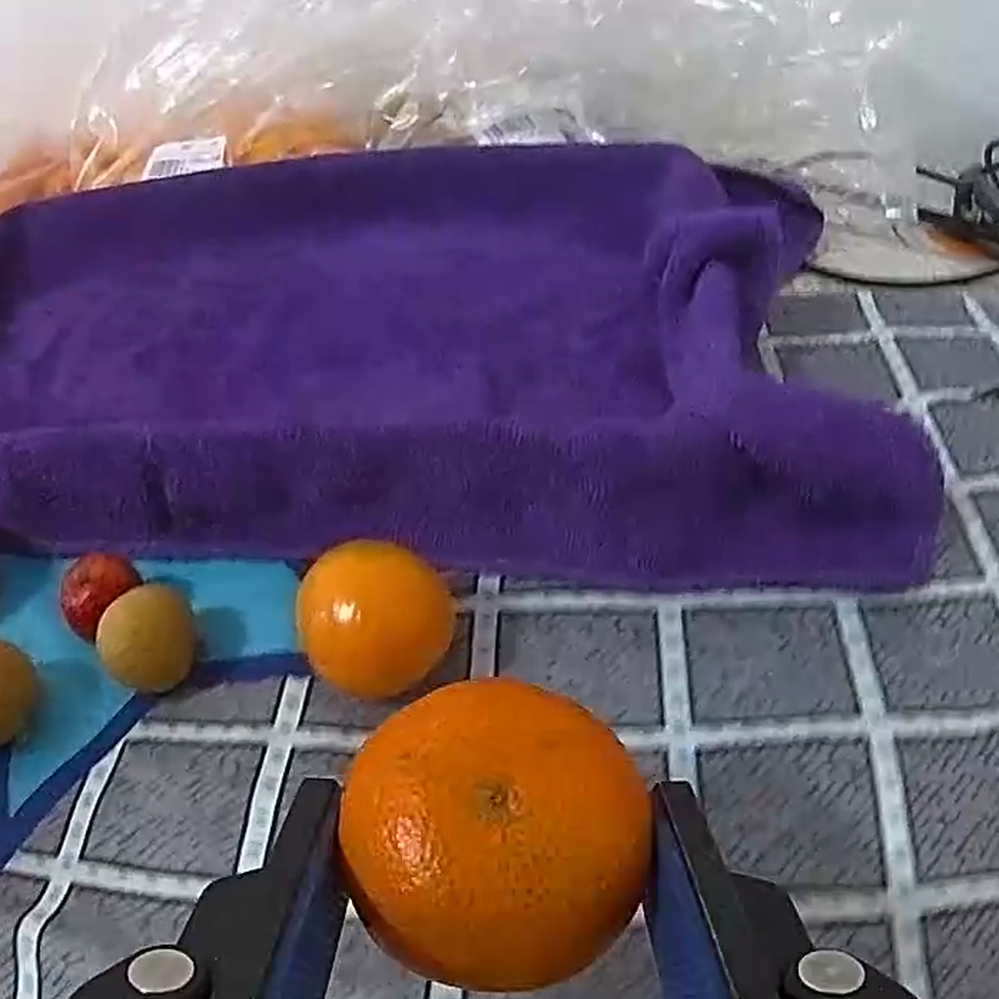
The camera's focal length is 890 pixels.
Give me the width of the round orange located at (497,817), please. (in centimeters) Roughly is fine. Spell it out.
four centimetres
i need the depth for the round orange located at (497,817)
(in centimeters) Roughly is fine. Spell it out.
ten centimetres
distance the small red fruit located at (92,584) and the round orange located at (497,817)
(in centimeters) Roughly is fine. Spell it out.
fifteen centimetres
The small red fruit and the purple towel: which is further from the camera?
the purple towel
